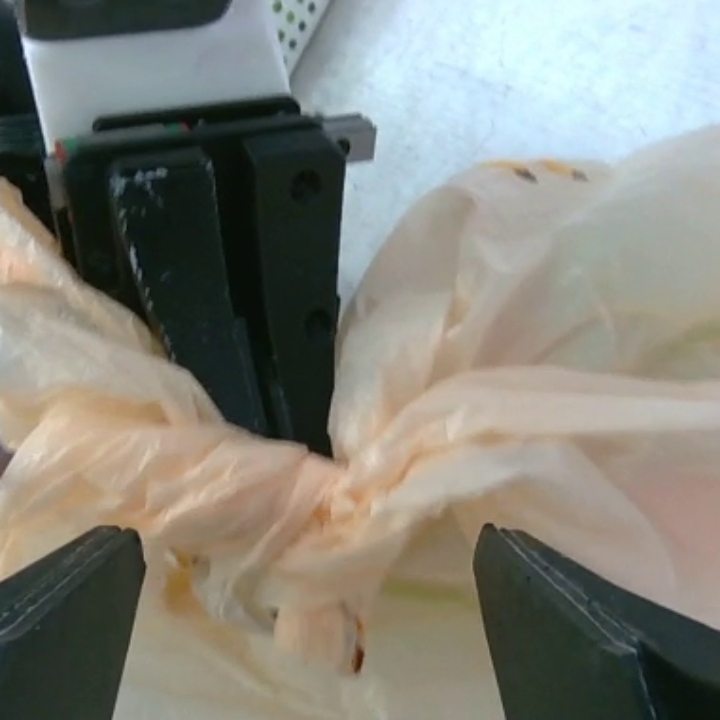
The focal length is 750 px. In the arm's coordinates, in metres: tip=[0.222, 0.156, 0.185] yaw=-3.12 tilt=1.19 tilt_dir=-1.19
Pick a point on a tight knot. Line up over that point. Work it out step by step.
Tight knot: pixel (259, 484)
Going straight down, the gripper lands at: (618, 555)
Offset right in the image ≈ -0.012 m
Offset up in the image ≈ 0.010 m
Image right, in the arm's axes = (cos(yaw), sin(yaw)) = (cos(-3.12), sin(-3.12)) = (-1.000, -0.022)
Image up, in the arm's axes = (-sin(yaw), cos(yaw)) = (0.022, -1.000)
Move = offset right × image right + offset up × image up = -0.012 × (-1.000, -0.022) + 0.010 × (0.022, -1.000) = (0.012, -0.010) m
New position = tip + move = (0.222, 0.156) + (0.012, -0.010) = (0.234, 0.146) m
Distance to move = √(0.012² + (-0.010)²) = 0.016 m
Lined up already (within 0.02 m)? 0.016 < 0.02, so yes
